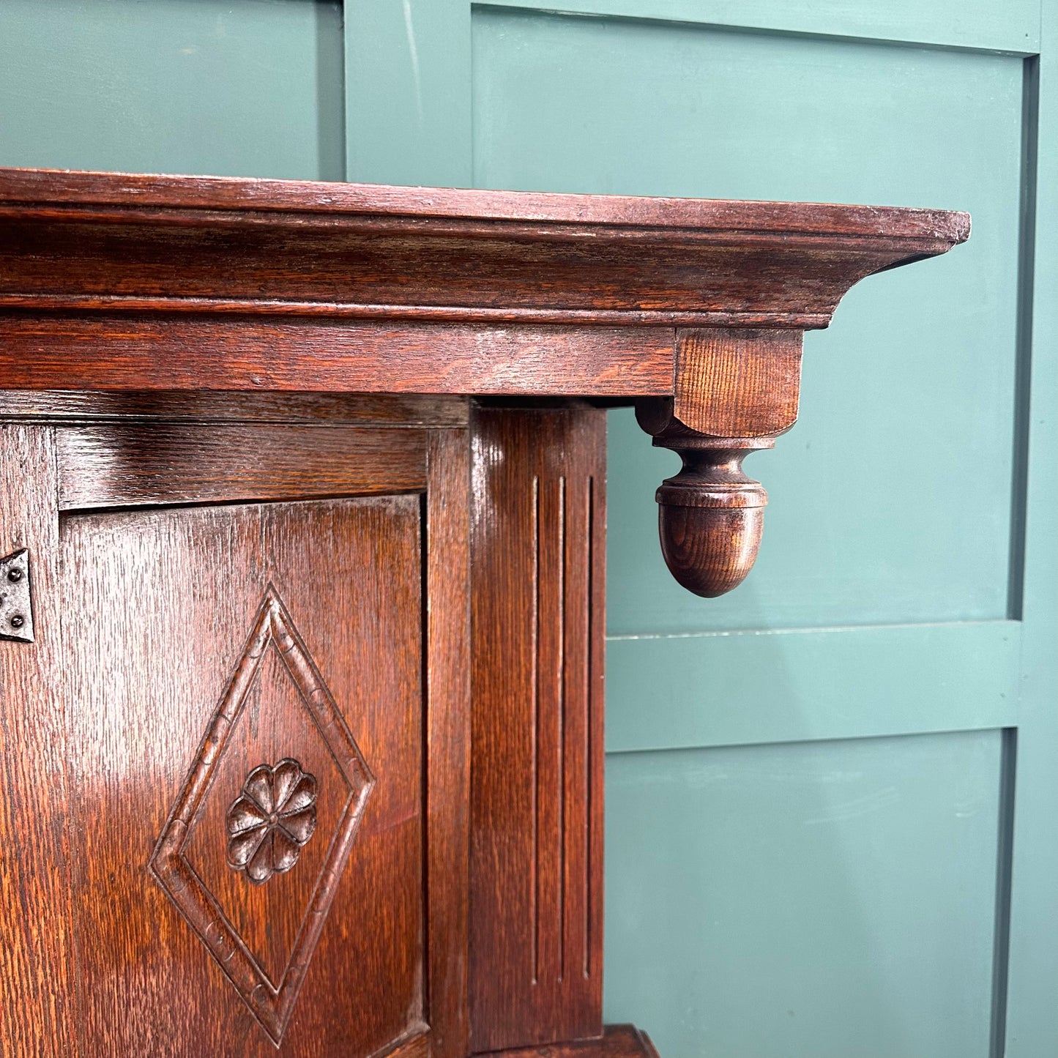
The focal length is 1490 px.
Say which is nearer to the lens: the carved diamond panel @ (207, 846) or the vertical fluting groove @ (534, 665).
The carved diamond panel is closer to the camera.
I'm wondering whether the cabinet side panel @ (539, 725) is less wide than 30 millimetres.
nope
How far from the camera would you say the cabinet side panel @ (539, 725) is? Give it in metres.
Looks like 0.969 metres.
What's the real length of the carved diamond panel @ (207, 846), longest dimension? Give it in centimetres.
About 22.5 centimetres.
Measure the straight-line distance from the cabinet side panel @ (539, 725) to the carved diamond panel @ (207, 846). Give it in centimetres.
28.0 centimetres or so.
